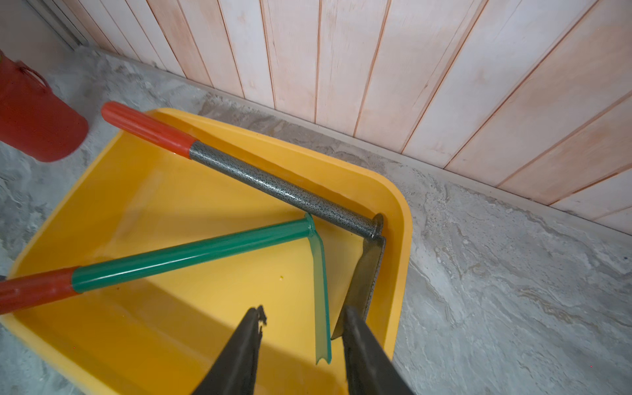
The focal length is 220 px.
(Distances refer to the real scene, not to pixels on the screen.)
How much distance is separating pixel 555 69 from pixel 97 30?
0.705 metres

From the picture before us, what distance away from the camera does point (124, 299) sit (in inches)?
10.05

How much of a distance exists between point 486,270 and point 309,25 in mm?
337

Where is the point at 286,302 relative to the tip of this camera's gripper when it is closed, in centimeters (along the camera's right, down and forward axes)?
(-2.0, 6.3, 15.4)

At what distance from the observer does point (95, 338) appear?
20.4 cm

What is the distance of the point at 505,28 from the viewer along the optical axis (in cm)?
19.1

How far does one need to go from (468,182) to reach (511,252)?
0.090 m

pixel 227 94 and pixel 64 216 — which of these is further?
pixel 227 94

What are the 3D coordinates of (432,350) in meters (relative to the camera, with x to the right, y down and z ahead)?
(0.134, 0.150, 0.227)

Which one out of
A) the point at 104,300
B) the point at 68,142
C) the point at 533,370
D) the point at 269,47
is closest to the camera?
the point at 533,370

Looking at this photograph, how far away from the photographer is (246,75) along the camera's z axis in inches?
14.43

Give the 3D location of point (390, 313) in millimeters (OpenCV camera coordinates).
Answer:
(69, 87, 173)

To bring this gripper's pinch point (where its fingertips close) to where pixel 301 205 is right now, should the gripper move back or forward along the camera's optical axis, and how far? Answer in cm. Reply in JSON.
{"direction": "forward", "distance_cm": 13.5}

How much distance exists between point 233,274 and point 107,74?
46.6 centimetres

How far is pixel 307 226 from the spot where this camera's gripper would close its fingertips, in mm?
152

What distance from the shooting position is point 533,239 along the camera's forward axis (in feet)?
0.867

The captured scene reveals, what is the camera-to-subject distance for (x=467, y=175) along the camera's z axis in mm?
322

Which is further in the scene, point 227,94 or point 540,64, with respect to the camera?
point 227,94

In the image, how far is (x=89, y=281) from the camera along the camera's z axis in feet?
0.649

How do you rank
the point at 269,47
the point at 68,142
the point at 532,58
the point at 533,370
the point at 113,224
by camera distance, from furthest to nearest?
the point at 68,142, the point at 269,47, the point at 113,224, the point at 533,370, the point at 532,58

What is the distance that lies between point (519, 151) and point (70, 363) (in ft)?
1.562

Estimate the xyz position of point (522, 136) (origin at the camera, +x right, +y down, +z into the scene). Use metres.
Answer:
(0.249, -0.061, 0.249)

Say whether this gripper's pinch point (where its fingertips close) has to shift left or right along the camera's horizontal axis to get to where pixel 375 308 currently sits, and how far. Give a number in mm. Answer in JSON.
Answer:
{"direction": "right", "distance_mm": 64}

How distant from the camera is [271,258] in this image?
0.269 m

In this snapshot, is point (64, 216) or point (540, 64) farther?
point (64, 216)

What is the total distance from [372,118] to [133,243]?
36.5 centimetres

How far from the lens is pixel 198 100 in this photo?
1.297 feet
